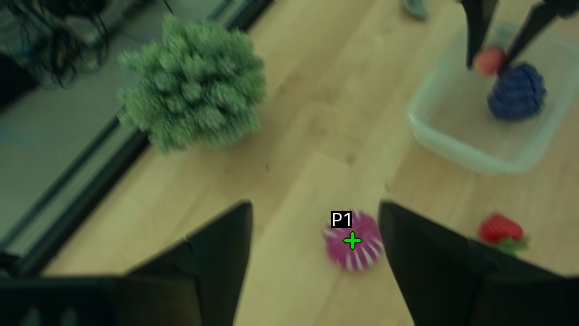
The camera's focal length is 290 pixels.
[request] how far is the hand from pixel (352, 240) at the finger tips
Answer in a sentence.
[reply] Pixel (352, 240) is located 165 mm from the end effector's fingertips.
